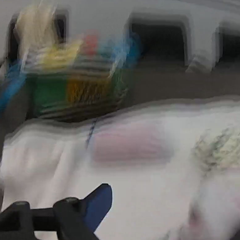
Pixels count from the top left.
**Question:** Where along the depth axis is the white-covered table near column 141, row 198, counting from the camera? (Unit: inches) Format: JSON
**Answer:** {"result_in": 15}

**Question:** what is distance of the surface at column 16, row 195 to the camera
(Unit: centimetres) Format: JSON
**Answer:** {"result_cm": 35}

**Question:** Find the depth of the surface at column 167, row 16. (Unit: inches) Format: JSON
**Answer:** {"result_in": 98}

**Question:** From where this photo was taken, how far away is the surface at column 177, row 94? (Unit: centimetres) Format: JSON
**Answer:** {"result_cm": 76}

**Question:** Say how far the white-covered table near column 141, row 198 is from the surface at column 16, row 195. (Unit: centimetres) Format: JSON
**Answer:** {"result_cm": 22}

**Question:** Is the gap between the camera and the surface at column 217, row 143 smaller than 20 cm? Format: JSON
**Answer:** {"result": false}

